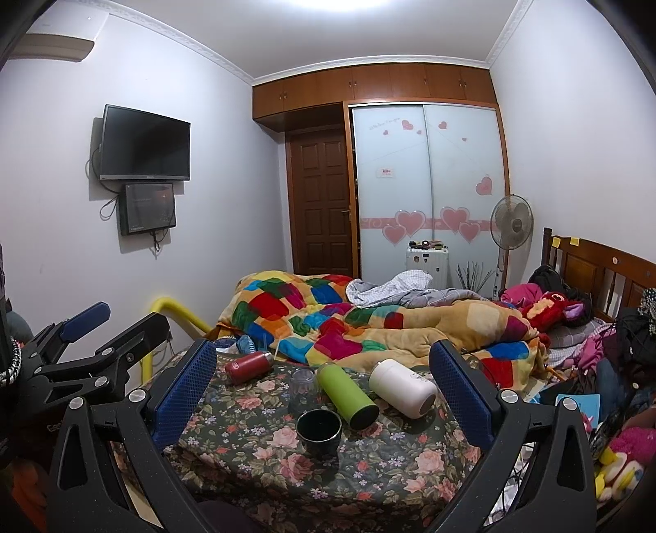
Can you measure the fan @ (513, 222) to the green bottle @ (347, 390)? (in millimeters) Approximately 1751 mm.
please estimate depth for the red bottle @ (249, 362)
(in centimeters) Approximately 58.2 cm.
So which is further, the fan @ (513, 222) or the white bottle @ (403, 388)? The fan.
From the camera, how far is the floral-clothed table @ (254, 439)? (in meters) Approximately 0.399 m.
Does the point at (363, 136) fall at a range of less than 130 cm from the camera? No.
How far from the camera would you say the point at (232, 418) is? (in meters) Approximately 0.455 m.
